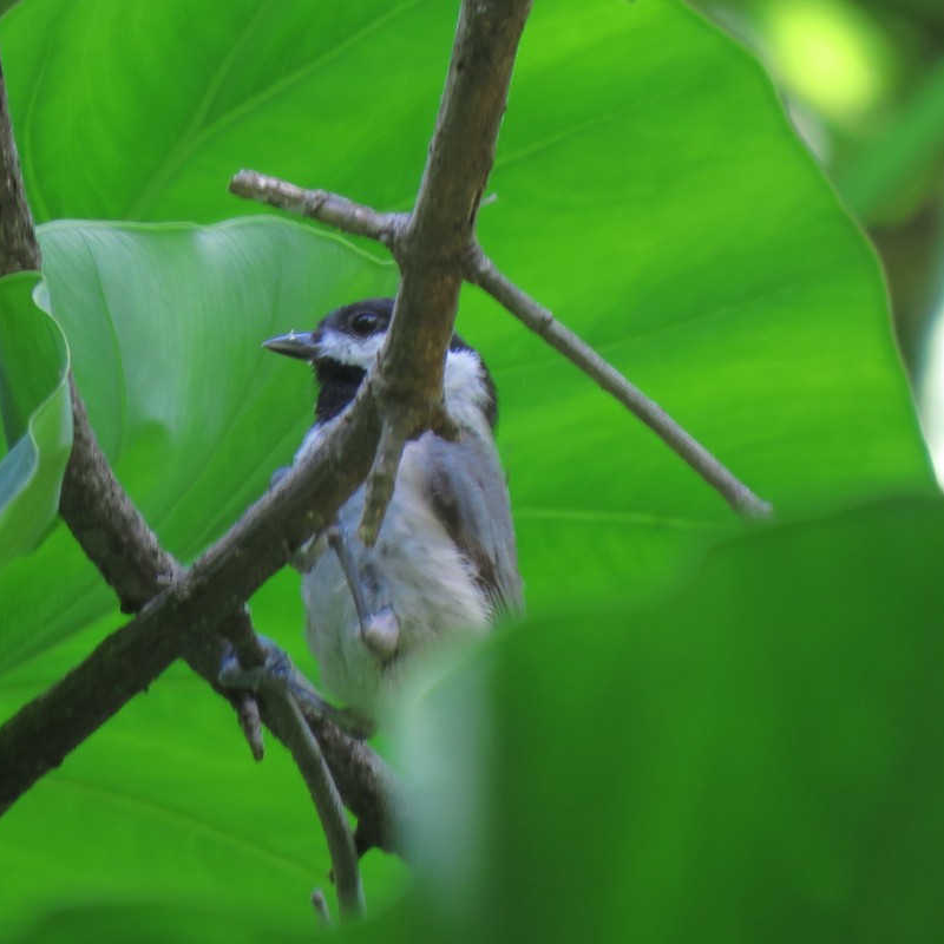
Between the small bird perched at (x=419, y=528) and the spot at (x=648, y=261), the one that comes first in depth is the spot at (x=648, y=261).
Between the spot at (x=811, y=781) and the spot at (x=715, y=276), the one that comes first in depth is the spot at (x=811, y=781).
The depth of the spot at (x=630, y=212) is 362 millimeters.
